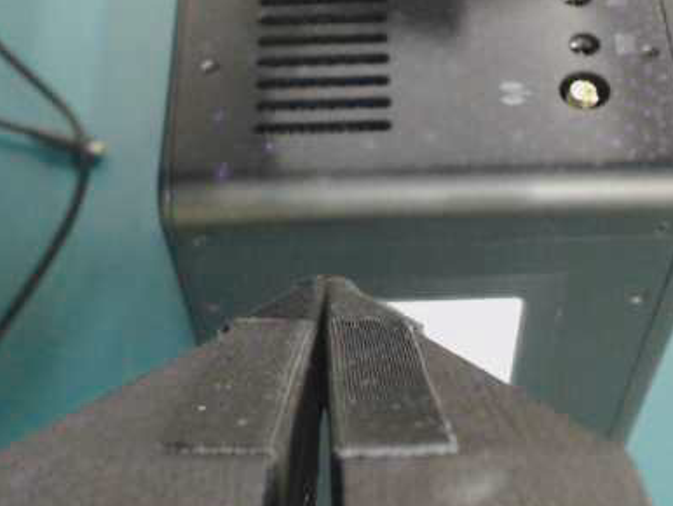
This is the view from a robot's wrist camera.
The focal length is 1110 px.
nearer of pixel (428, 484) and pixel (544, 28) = pixel (428, 484)
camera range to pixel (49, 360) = 44.6 cm
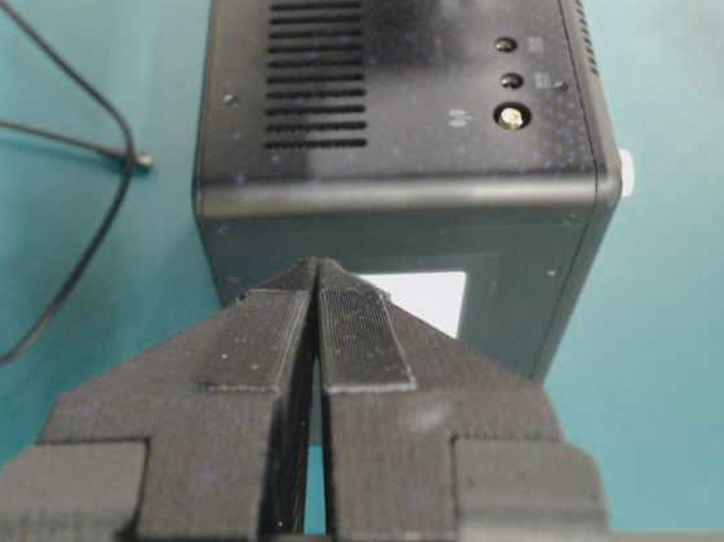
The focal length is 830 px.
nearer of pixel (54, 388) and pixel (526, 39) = pixel (526, 39)
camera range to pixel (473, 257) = 25.6 cm
